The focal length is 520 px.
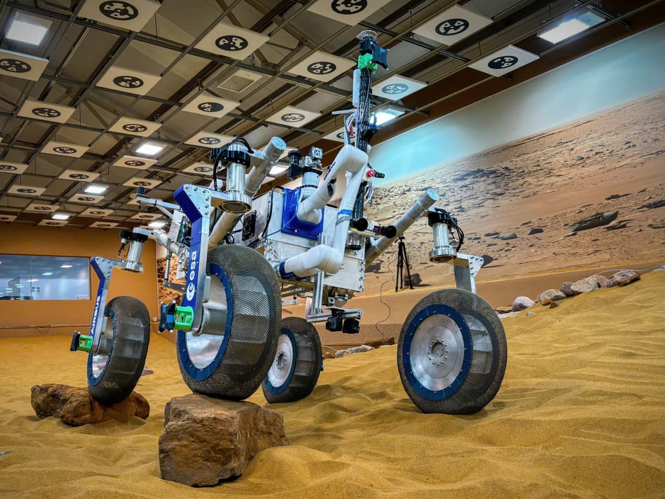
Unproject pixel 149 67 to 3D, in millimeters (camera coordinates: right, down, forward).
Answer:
(-2794, -2779, 7934)

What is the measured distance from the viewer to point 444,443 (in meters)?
2.23

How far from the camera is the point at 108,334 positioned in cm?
375

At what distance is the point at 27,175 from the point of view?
11260 millimetres

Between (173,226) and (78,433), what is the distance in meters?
2.05

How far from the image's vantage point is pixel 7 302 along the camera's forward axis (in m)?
14.7

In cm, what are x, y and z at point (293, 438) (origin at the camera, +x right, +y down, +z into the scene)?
(-19, 93, 257)

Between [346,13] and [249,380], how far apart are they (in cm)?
478

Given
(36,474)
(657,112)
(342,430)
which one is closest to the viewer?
(36,474)

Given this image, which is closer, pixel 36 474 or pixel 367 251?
pixel 36 474

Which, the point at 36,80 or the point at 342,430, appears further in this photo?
the point at 36,80

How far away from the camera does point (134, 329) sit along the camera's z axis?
349 cm

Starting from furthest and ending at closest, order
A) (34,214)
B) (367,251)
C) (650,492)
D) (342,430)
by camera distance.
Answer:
(34,214)
(367,251)
(342,430)
(650,492)

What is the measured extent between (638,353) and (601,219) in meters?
3.70

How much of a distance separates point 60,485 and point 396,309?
7.11 metres

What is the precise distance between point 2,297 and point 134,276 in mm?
3780

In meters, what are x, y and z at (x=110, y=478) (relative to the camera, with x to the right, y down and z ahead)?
(-0.77, 0.79, 1.79)

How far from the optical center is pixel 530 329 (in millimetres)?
4789

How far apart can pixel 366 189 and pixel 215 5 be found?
4474mm

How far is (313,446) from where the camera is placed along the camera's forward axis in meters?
2.40

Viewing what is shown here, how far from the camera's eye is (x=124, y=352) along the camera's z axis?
11.2ft

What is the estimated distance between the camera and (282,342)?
432cm

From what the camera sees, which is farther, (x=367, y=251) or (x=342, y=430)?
(x=367, y=251)
